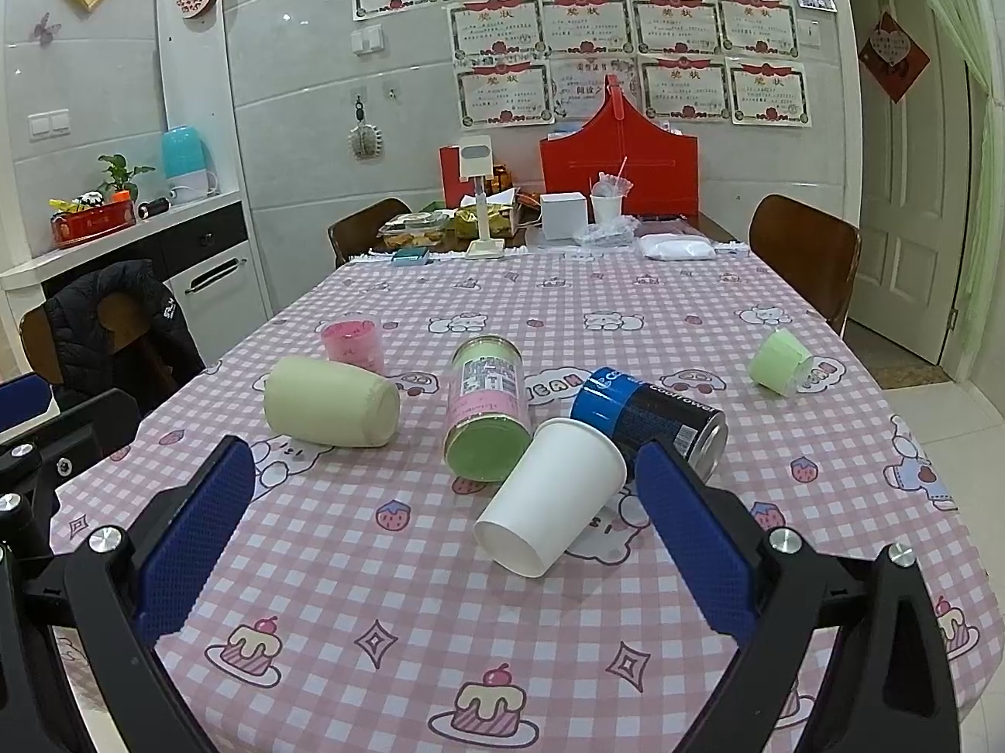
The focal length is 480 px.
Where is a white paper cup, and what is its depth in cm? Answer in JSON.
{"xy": [572, 467], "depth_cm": 27.4}
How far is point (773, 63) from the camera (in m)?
1.042
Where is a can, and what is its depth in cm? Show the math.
Location: (486, 418)
Endpoints: (448, 405), (527, 411)
Size in the image = sqrt((527 - 448)**2 + (411 - 405)**2) = 79 px
Actual size ~ 5.9 cm
Distance = focal length * actual size / size in the image = 480 * 5.9 / 79 = 35.8 cm
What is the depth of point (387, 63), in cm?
135.3
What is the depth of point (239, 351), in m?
0.634
